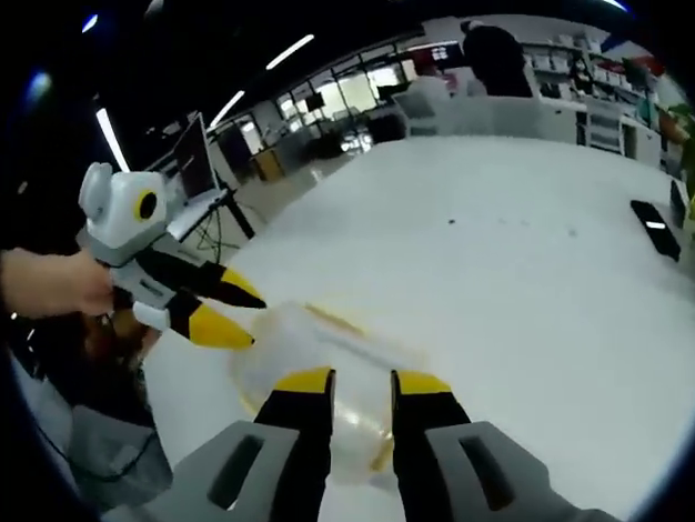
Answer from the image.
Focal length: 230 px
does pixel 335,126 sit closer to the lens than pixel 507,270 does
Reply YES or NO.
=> NO.
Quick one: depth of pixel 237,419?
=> 8.5 inches.
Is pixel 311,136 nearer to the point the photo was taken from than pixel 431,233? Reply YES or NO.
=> NO.
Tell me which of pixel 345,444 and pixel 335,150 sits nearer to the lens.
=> Pixel 345,444.
